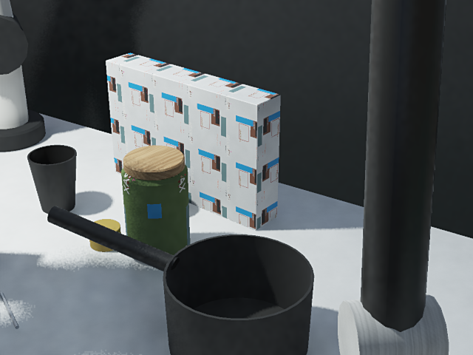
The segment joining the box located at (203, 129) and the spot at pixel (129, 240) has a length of 0.27 meters.
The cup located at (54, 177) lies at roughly 1.11 meters from the camera.
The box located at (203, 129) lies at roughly 1.10 meters from the camera.
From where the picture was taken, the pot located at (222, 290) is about 0.94 meters away.
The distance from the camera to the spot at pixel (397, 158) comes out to 0.63 meters.
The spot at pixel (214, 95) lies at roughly 1.06 meters from the camera.
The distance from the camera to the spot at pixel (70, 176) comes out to 1.13 meters.
